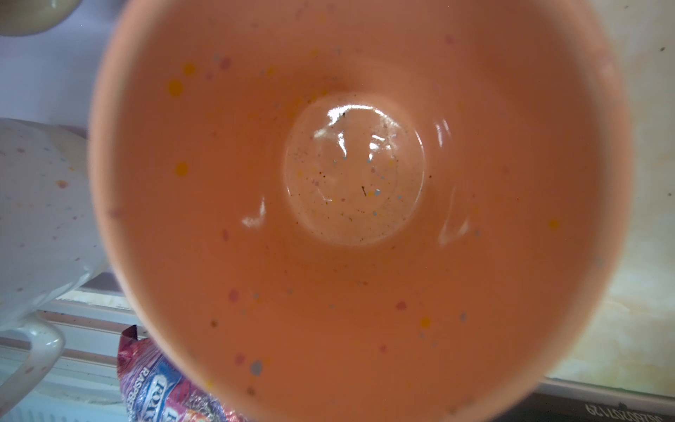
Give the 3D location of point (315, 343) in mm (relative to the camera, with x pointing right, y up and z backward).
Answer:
(-8, -40, -72)

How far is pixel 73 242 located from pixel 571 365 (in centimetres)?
28.0

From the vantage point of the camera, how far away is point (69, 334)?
0.183 metres

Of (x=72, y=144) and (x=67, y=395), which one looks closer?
(x=72, y=144)

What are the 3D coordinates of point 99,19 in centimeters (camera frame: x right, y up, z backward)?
(-13.3, 9.3, -12.9)

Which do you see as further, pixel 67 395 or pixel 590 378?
pixel 67 395

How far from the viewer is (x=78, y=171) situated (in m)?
0.116

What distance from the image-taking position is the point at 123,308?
0.566ft

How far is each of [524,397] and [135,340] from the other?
0.843 feet

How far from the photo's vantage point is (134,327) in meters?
0.171

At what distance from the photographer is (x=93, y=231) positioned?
11.9 cm

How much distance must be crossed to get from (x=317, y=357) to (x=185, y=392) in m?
0.132

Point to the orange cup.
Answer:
(351,204)

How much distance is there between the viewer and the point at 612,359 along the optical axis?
5.58 inches

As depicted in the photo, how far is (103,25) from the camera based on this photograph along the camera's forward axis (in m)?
0.130

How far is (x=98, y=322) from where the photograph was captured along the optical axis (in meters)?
0.178

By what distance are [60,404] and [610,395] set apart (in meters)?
0.402

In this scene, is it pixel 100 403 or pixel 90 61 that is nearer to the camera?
pixel 90 61
